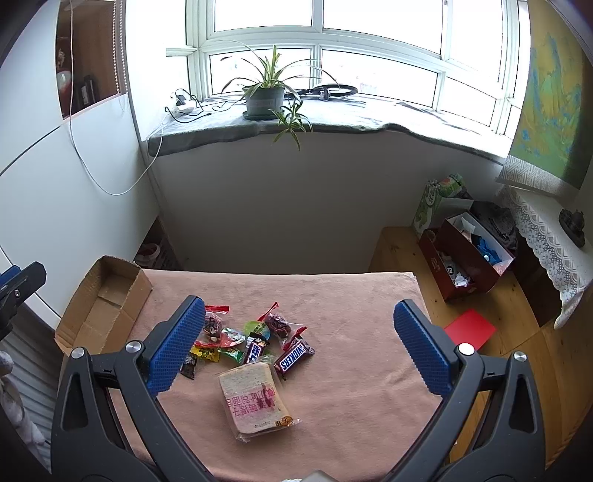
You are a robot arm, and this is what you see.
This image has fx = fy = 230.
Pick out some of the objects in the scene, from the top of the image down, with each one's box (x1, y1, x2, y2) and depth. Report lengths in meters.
1. potted spider plant: [221, 41, 337, 150]; 0.634 m
2. red cardboard box: [436, 212, 514, 293]; 0.567 m
3. red cardboard box: [419, 230, 477, 301]; 0.654 m
4. red snack packet: [258, 302, 307, 351]; 0.363 m
5. red snack packet: [195, 305, 230, 348]; 0.343 m
6. red envelope: [444, 309, 496, 350]; 0.553 m
7. Snickers candy bar: [241, 332, 268, 364]; 0.338 m
8. Snickers candy bar: [274, 337, 314, 379]; 0.337 m
9. yellow candy packet: [190, 346, 220, 362]; 0.332 m
10. green candy wrapper: [219, 347, 243, 364]; 0.333 m
11. black candy packet: [180, 352, 198, 380]; 0.304 m
12. packaged sliced bread: [219, 362, 299, 442]; 0.247 m

